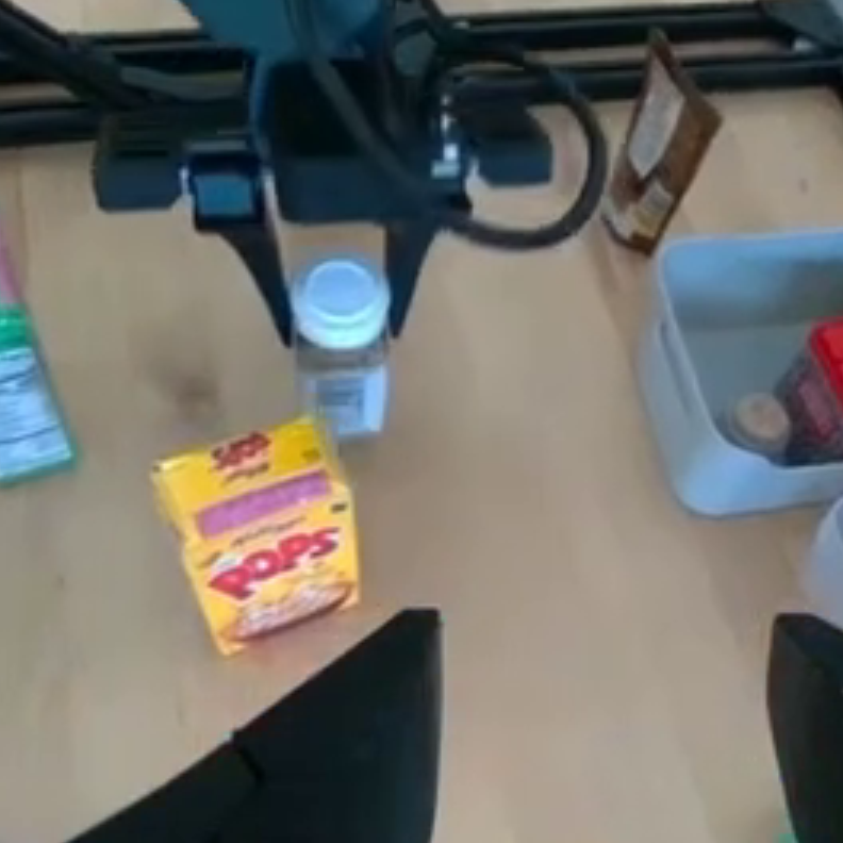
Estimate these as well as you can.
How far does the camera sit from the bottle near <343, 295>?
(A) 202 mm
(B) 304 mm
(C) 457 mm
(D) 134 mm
C
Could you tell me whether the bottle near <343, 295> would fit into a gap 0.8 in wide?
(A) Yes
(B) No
B
